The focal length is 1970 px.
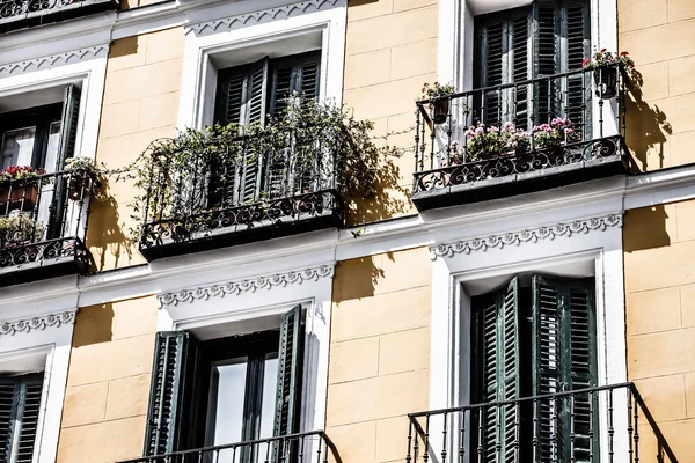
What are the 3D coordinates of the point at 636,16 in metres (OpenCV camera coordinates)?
(2.86, -2.13, 19.48)

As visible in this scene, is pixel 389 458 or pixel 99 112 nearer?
pixel 389 458

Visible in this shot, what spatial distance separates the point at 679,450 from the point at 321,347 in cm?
377

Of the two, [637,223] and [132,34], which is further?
[132,34]

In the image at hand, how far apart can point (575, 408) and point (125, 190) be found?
18.8 feet

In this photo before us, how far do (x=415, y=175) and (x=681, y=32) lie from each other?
2.95 m

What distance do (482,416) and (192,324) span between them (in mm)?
3365

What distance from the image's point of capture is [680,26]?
19219mm

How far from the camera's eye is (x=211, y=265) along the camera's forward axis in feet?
64.7

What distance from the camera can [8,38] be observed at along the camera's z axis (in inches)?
880

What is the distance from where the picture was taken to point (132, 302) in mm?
19969

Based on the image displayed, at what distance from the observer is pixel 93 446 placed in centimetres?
1925

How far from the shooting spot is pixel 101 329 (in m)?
20.0

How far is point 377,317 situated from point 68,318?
11.1ft

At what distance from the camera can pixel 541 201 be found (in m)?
18.7

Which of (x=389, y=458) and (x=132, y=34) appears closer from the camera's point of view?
(x=389, y=458)

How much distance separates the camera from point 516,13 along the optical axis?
67.3 ft

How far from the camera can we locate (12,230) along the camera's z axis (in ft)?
67.9

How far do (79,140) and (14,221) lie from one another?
124 cm

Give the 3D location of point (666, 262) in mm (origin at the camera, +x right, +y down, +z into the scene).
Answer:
(2912, 280, 17938)

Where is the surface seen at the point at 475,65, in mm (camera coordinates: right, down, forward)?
(1322, -1716, 20297)
